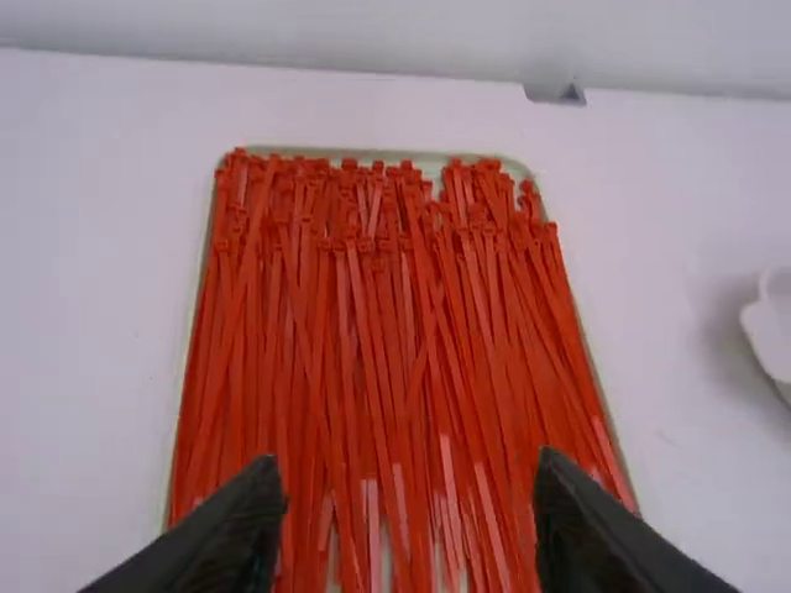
is it lined up with the tray at column 509, row 164 within 0.04 m or not -> no
Measured only along the gripper's pointing direction, how far away from the fingertips is the tray at column 509, row 164? Tell me briefly. -> About 0.362 m.
